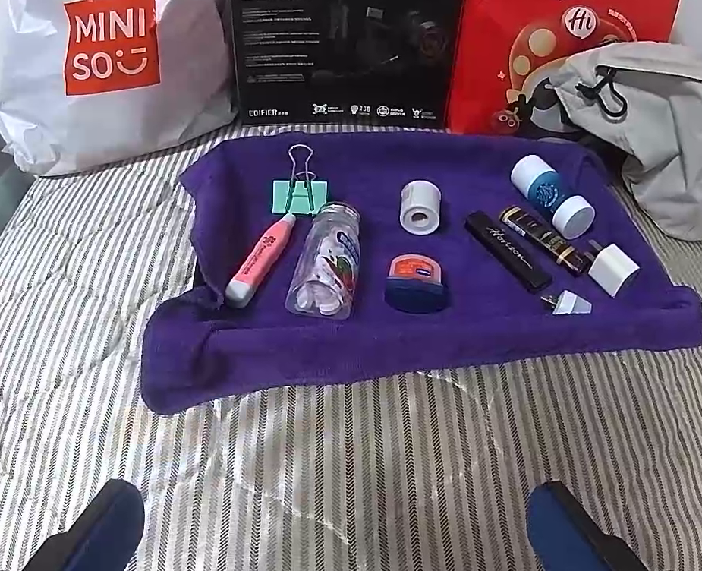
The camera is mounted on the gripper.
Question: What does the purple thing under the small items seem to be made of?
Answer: It seems to be made of soft fabric, like a towel.

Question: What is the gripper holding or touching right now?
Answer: Nothing

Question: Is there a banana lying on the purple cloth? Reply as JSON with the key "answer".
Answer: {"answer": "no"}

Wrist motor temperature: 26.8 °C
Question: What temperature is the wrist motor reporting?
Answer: 26.8 °C

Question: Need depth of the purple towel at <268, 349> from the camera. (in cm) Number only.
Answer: 24.2

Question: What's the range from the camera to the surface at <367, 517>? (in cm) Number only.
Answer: 21.1

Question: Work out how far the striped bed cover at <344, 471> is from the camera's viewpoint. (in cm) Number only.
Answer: 22.8

